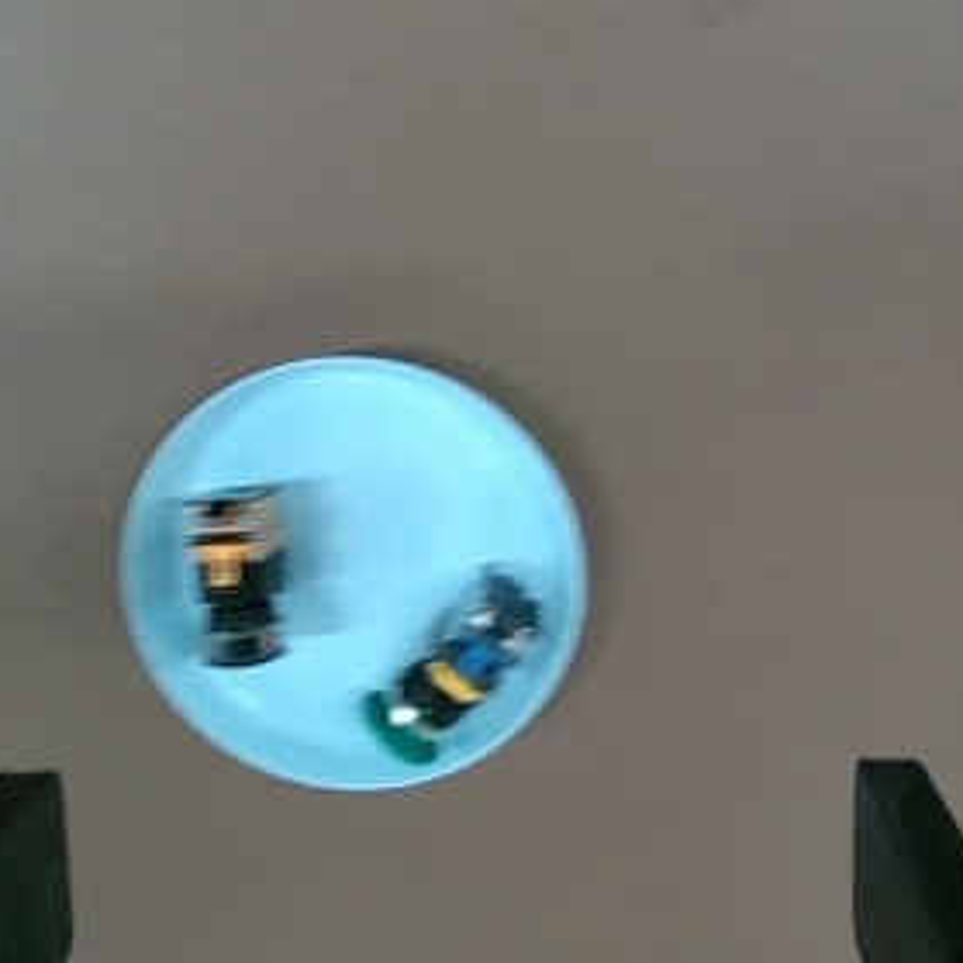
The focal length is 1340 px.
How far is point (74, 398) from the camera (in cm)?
54.7
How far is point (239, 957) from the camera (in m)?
0.589
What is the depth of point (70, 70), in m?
0.523
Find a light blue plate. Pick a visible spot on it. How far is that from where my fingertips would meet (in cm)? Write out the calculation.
Where the fingertips would meet: pixel (469, 796), depth ≈ 16.4 cm
Light blue plate: pixel (415, 484), depth ≈ 54.7 cm
Ahead = object depth − fingertip depth = 54.7 − 16.4 = 38.3 cm
Right of the fingertips ≈ -4.6 cm
Down from the fingertips ≈ 1.7 cm
Total distance = √(ahead² + right² + down²) = √(38.3² + (-4.6)² + 1.7²) = 38.6 cm
